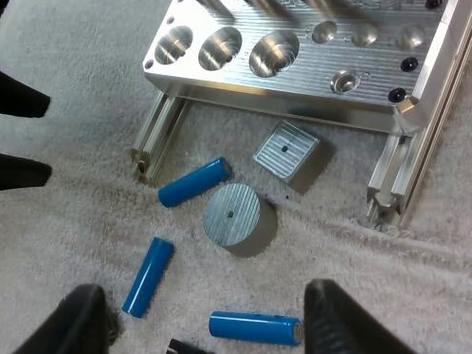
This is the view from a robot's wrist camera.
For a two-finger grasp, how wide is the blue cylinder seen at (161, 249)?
0.018 metres
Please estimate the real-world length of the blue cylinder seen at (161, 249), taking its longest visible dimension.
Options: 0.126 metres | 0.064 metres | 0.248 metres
0.064 metres
